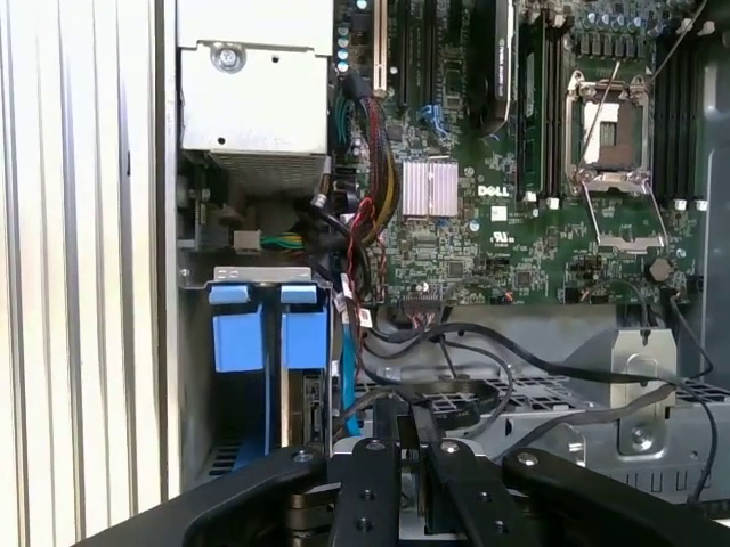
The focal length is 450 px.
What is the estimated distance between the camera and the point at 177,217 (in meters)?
0.20

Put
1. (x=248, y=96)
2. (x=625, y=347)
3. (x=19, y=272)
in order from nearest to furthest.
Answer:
(x=248, y=96), (x=625, y=347), (x=19, y=272)

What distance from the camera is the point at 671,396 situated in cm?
30.4

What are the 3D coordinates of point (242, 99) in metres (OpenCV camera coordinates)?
(-0.053, -0.078, 0.195)

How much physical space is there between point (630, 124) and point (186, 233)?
36.5 centimetres

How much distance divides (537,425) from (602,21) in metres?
0.33

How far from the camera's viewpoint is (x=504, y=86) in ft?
0.95

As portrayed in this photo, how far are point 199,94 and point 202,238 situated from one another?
0.07 metres

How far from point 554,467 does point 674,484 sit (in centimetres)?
29.1

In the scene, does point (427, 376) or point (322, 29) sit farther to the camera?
point (427, 376)

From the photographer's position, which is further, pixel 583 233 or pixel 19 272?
pixel 583 233

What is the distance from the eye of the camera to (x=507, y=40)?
0.29 metres

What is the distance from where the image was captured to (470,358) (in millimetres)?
380

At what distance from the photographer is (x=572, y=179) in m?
0.37

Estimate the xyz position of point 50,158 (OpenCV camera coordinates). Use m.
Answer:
(-0.234, -0.090, 0.333)

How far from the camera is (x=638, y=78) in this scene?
1.236ft

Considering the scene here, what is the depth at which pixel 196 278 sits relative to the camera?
0.21 meters
